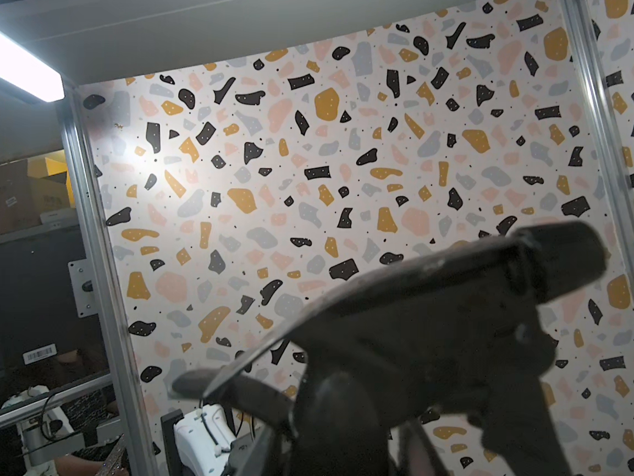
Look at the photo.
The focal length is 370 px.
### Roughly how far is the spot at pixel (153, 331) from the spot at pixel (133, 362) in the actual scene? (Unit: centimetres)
6.0 centimetres.

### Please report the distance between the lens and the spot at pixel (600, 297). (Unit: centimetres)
72.9 centimetres.

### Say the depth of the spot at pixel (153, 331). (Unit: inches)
28.8 inches.

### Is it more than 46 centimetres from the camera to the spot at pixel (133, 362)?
Yes.

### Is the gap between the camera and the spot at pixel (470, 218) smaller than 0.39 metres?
No.

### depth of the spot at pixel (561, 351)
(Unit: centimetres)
73.2 centimetres.

